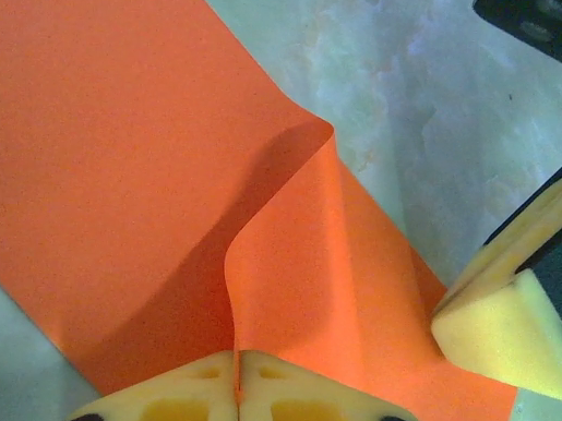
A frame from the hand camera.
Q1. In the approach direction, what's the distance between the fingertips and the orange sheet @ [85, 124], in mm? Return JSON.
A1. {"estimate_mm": 32}

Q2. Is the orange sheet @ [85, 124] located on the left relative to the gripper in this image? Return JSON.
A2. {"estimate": true}

